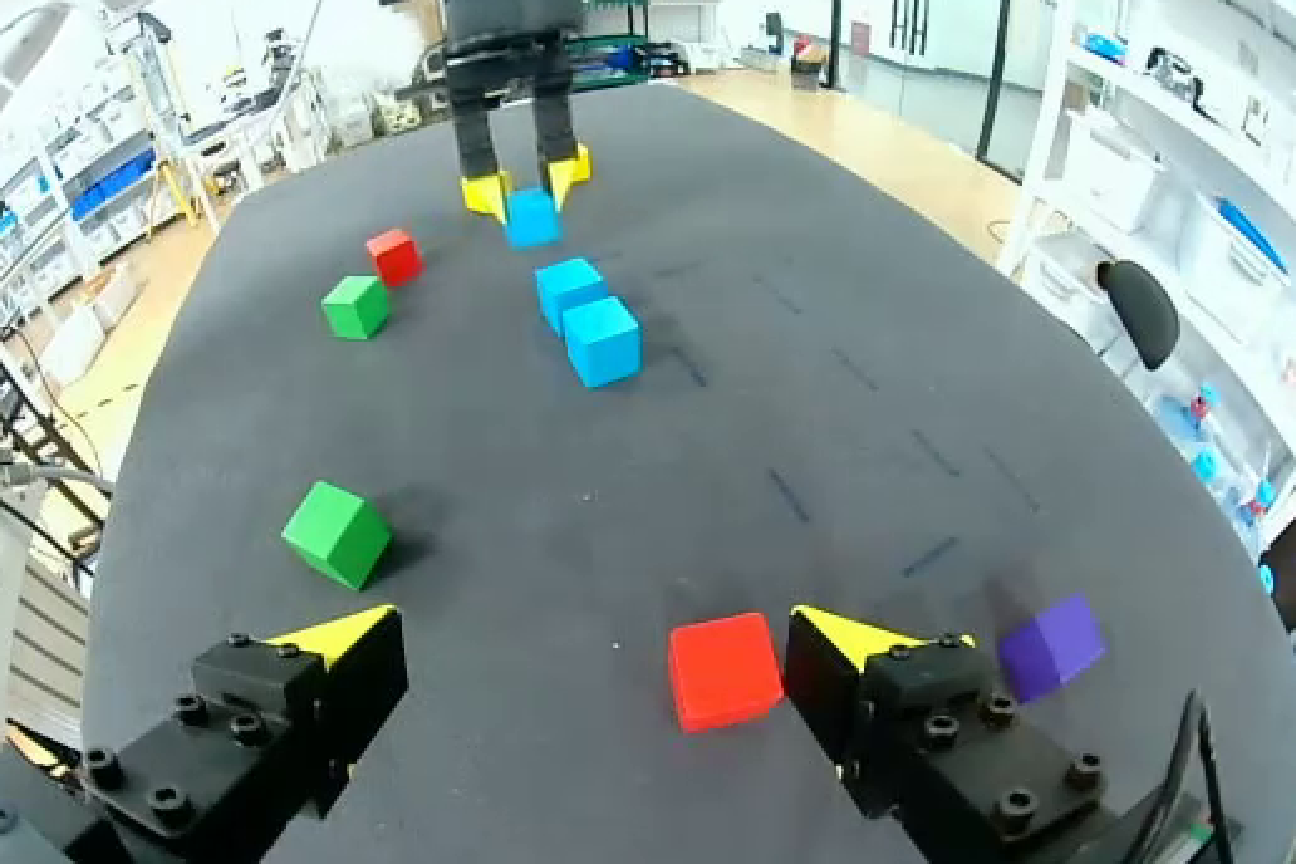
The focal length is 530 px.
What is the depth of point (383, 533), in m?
0.209
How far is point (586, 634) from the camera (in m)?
0.186
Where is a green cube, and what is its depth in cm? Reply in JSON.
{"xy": [337, 533], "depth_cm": 18.5}
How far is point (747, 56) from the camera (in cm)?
353.7
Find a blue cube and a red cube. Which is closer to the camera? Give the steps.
Blue cube: pixel (601, 332), depth ≈ 25.1 cm
Red cube: pixel (724, 661), depth ≈ 14.7 cm
Depths: 14.7 < 25.1
Answer: red cube
